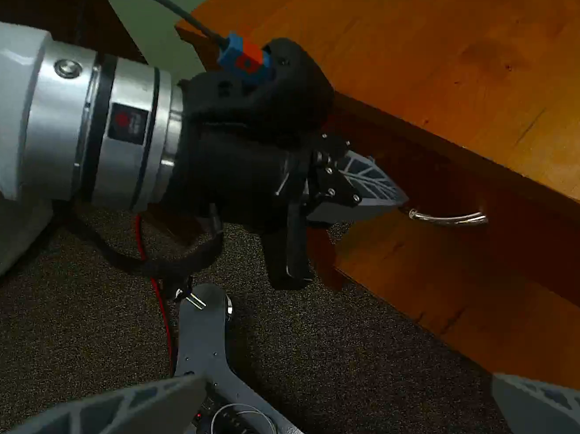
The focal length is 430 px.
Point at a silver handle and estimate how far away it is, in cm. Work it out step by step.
Location: (475, 219)
Opposite edges: (407, 216), (488, 220)
Apparent size = sqrt((488 - 407)**2 + (220 - 216)**2) = 81 px
Physical size ~ 6.1 cm
Depth = focal length * physical size / apparent size = 430 * 6.1 / 81 = 32.4 cm
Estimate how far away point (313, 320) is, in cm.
88.8
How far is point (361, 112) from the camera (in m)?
0.30
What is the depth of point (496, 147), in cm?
25.4
